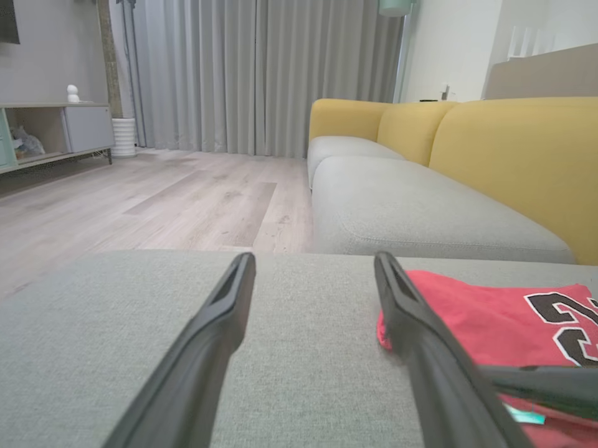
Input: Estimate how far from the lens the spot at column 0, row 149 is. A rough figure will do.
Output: Approx. 1.6 meters.
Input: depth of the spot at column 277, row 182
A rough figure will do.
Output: Approx. 2.4 meters.
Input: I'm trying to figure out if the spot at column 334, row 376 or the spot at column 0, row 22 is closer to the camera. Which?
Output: The spot at column 334, row 376.
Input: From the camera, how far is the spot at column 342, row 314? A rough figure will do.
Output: Approx. 0.3 meters.
